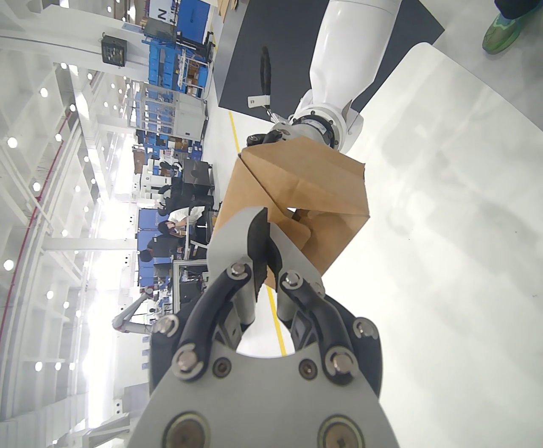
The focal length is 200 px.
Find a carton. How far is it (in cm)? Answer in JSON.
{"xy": [314, 182], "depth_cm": 12.6}
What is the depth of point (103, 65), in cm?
500.5
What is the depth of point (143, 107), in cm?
529.1
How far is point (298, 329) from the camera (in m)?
0.084
